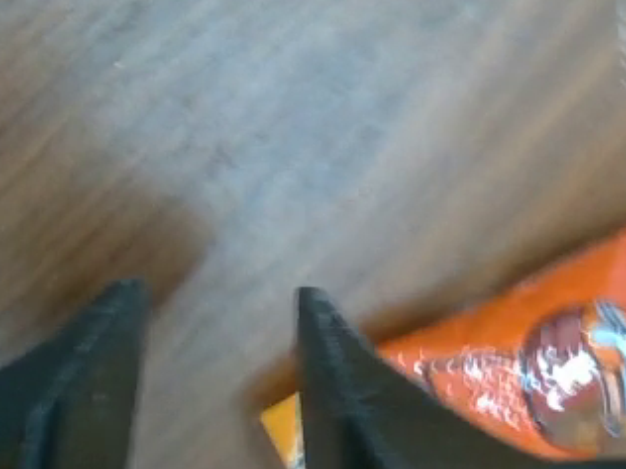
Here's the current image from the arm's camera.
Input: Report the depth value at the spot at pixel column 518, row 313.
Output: 0.201 m.
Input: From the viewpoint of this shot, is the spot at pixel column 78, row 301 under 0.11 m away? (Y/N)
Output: N.
